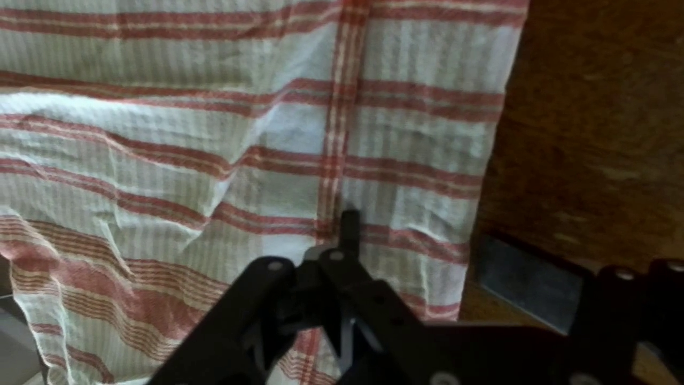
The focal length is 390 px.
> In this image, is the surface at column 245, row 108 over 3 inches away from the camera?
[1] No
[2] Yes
2
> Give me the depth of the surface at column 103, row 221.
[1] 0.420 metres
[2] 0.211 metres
2
